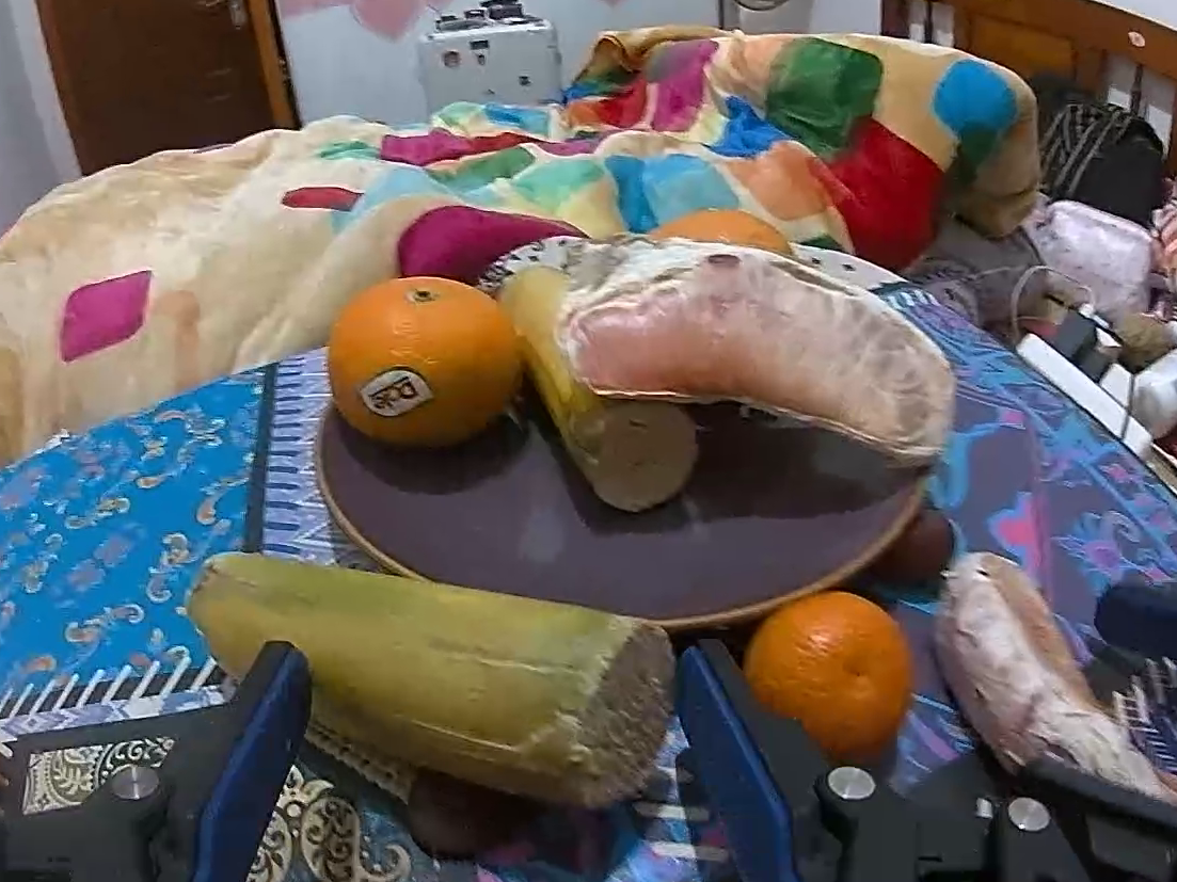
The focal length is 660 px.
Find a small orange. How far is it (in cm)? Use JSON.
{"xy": [422, 355], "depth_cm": 18.2}
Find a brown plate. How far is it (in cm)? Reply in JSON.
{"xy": [777, 514], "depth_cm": 16.9}
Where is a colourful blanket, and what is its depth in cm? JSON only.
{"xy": [149, 278], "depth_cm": 48.5}
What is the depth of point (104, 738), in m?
0.149
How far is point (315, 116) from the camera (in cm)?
174.6
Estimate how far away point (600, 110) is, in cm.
94.7
